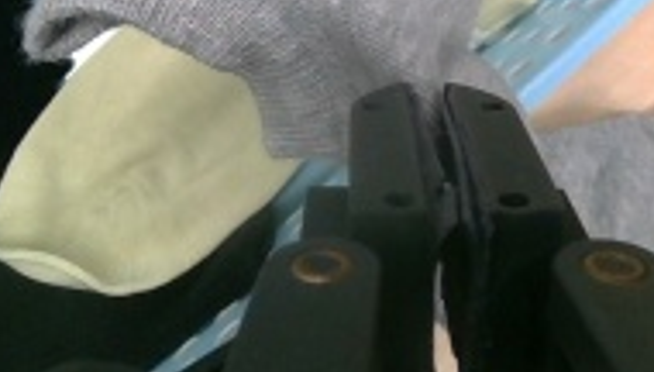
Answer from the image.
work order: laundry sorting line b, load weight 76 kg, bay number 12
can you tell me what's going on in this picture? a black robot gripper is up close to some grey knitted fabric, with a pale yellow-green piece of cloth on the left and something light blue behind.
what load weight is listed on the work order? the load weight is listed as 76 kg.
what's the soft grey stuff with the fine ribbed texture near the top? knitted fabric
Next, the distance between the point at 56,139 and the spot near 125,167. 0.9 inches
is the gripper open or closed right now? nearly closed
